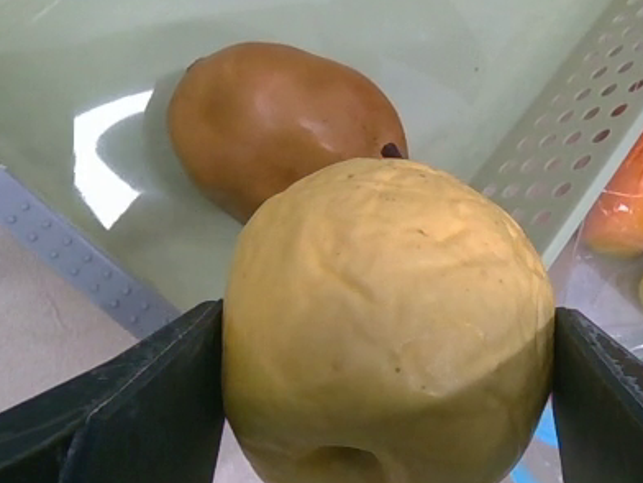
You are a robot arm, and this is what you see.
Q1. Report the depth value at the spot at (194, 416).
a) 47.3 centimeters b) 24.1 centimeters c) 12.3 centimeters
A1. c

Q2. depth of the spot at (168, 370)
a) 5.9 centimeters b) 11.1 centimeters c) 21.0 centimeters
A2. b

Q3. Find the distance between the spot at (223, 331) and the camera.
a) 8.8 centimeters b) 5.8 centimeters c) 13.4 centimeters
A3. c

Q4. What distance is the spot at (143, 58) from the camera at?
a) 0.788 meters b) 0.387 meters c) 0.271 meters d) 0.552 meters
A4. c

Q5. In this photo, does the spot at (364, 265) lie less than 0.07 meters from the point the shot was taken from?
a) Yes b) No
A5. b

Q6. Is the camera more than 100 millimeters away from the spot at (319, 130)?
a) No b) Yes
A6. b

